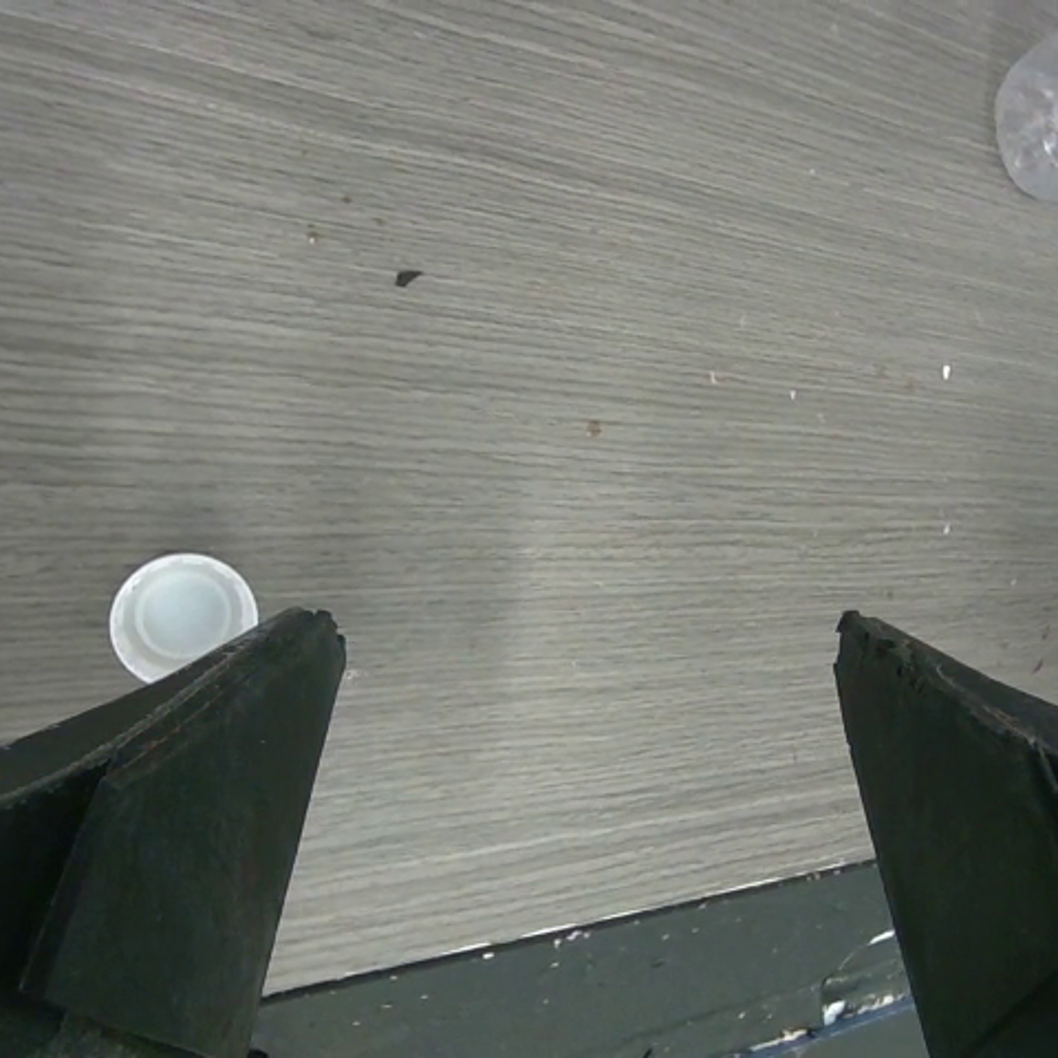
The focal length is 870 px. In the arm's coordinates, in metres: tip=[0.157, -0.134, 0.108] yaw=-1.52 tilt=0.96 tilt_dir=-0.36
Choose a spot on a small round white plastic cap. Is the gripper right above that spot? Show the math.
Small round white plastic cap: at (184, 605)
Spot straight below the gripper: (407, 592)
Gap right in the picture ≈ -0.057 m
Gap up in the picture ≈ 0.001 m
Picture right, in the arm's axes = (cos(yaw), sin(yaw)) = (cos(-1.52), sin(-1.52)) = (0.051, -0.999)
Picture up, in the arm's axes = (-sin(yaw), cos(yaw)) = (0.999, 0.051)
Move = gap right · picture right + gap up · picture up = -0.057 · (0.051, -0.999) + 0.001 · (0.999, 0.051) = (-0.002, 0.057) m
Target = tip + move = (0.157, -0.134) + (-0.002, 0.057) = (0.155, -0.077) m
Distance to move = √((-0.002)² + 0.057²) = 0.057 m
Lined up (within 0.02 m)? 0.057 ≥ 0.02, so no
